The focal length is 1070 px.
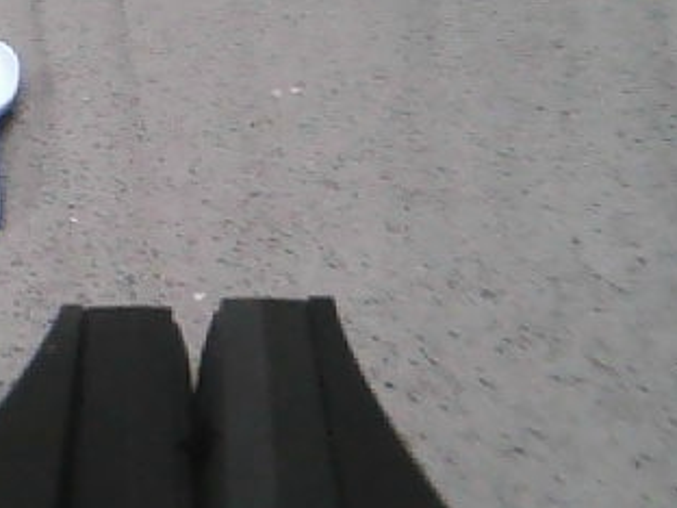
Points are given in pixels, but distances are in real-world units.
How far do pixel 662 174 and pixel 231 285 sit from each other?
0.521 ft

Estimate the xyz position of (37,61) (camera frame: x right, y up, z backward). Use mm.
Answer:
(-150, 95, -519)

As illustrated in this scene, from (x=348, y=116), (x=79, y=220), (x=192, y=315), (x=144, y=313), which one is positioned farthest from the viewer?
(x=348, y=116)

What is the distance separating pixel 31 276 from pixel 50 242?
2.1 cm

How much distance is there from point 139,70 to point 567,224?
0.229 m

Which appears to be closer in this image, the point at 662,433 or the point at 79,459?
the point at 79,459

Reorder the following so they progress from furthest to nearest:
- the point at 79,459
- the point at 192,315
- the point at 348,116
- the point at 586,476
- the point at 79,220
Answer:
the point at 348,116, the point at 79,220, the point at 192,315, the point at 586,476, the point at 79,459

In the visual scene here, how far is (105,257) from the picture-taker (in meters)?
0.360

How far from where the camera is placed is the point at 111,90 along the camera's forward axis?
483 millimetres

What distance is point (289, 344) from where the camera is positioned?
104mm

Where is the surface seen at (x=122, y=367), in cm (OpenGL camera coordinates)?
(-2.0, -1.1, -10.1)

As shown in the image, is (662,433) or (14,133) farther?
(14,133)

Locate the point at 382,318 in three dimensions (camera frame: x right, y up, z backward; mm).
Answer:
(13, -19, -327)

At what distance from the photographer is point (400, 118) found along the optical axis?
0.441 meters

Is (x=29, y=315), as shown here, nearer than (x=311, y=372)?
No

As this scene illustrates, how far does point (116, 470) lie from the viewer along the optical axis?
87 millimetres

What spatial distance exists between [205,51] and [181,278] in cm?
20.4

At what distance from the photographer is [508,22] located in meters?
0.527

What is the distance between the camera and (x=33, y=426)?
88 millimetres

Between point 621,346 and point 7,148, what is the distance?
10.06 inches

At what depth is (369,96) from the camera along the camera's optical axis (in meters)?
0.462

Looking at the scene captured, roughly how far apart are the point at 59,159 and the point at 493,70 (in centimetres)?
19.3

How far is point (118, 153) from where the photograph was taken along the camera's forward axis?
42.7 cm
